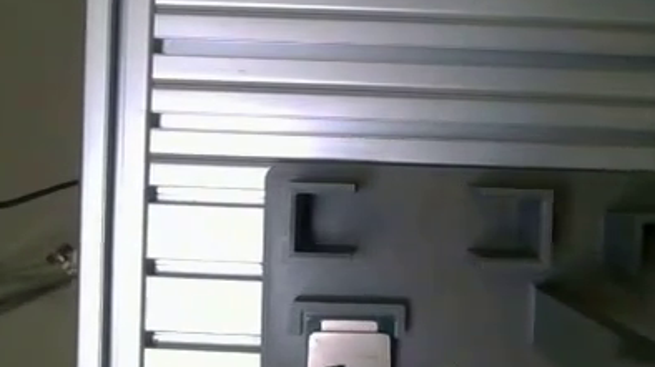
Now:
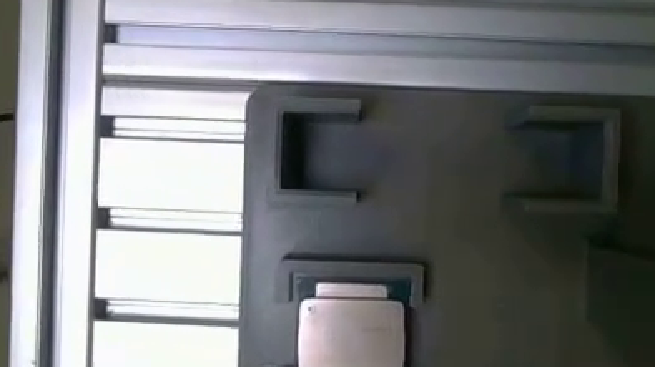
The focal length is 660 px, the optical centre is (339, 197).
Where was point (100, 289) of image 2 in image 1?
[149, 324]
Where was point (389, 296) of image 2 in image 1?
[379, 330]
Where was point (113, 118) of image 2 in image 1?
[157, 187]
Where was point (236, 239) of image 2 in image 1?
[258, 284]
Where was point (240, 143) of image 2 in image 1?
[260, 207]
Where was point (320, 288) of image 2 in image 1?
[324, 324]
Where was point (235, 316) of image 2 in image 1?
[257, 344]
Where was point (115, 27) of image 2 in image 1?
[159, 115]
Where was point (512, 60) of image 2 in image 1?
[476, 141]
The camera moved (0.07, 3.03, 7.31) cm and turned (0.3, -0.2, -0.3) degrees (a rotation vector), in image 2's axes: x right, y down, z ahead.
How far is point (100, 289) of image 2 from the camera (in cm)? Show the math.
In image 1: (149, 324)
Lens distortion: small
Without the rotation = (149, 324) rotated by (-0.3, 0.2, 0.3) degrees = (151, 326)
Parallax in x = 151 − 100 = 51 px
Pixels from centre = 151 − 339 = -188 px
Depth = (focal length × move right − pixels from centre × move ahead) / parallax = (660 × 0.07 − (-188) × 7.31) / 51 = (46.2 − (-1374.28)) / 51 = 1420.48 / 51 = 27.9 cm
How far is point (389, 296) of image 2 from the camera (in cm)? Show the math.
In image 1: (379, 330)
Lens distortion: small
Without the rotation = (379, 330) rotated by (-0.3, 0.2, 0.3) degrees = (381, 334)
Parallax in y = 334 − 296 = 38 px
Pixels from centre = 334 − 197 = 137 px
Depth = (focal length × move down − pixels from centre × move ahead) / parallax = (660 × 3.03 − 137 × 7.31) / 38 = (1999.8 − 1001.47) / 38 = 998.33 / 38 = 26.3 cm
